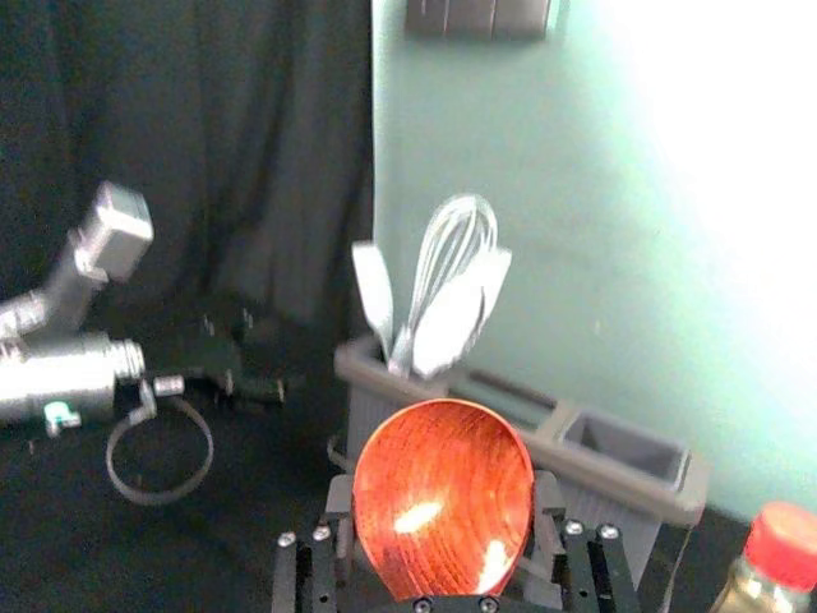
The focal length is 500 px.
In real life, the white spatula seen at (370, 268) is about 0.084 m long.
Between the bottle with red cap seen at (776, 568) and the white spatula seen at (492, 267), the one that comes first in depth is the bottle with red cap.
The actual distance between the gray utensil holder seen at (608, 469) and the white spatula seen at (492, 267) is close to 0.143 m.
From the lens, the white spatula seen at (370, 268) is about 0.362 m away.
